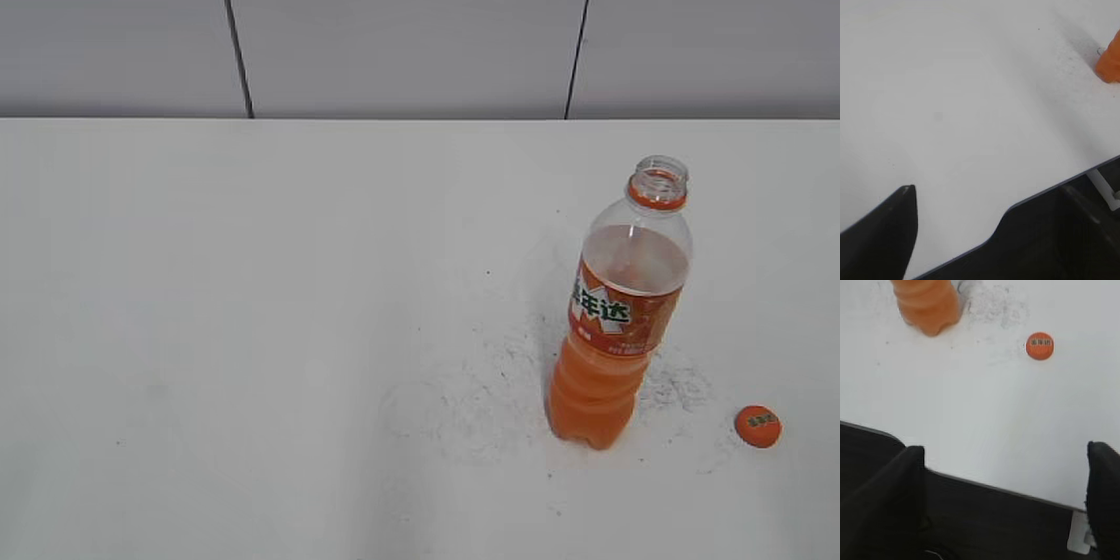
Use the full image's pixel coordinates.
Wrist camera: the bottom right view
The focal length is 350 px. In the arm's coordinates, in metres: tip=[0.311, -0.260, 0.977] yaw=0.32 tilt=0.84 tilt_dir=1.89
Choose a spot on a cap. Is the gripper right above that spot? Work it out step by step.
Cap: pixel (1041, 346)
Spot straight below the gripper: (1003, 542)
Gap right in the picture ≈ 0.039 m
Gap up in the picture ≈ 0.168 m
Picture right, in the arm's axes = (cos(yaw), sin(yaw)) = (cos(0.32), sin(0.32)) = (0.949, 0.315)
Picture up, in the arm's axes = (-sin(yaw), cos(yaw)) = (-0.315, 0.949)
Move = gap right × picture right + gap up × picture up = 0.039 × (0.949, 0.315) + 0.168 × (-0.315, 0.949) = (-0.016, 0.172) m
Target = tip + move = (0.311, -0.260) + (-0.016, 0.172) = (0.295, -0.088) m
Length of the move = √((-0.016)² + 0.172²) = 0.173 m
Lined up (within 0.02 m)? 0.173 ≥ 0.02, so no
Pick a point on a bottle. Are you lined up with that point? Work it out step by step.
Bottle: pixel (925, 294)
Spot straight below the gripper: (1003, 542)
Gap right in the picture ≈ -0.070 m
Gap up in the picture ≈ 0.193 m
Picture right, in the arm's axes = (cos(yaw), sin(yaw)) = (cos(0.32), sin(0.32)) = (0.949, 0.315)
Picture up, in the arm's axes = (-sin(yaw), cos(yaw)) = (-0.315, 0.949)
Move = gap right × picture right + gap up × picture up = -0.070 × (0.949, 0.315) + 0.193 × (-0.315, 0.949) = (-0.127, 0.161) m
Target = tip + move = (0.311, -0.260) + (-0.127, 0.161) = (0.184, -0.099) m
Length of the move = √((-0.127)² + 0.161²) = 0.205 m
Lined up (within 0.02 m)? 0.205 ≥ 0.02, so no
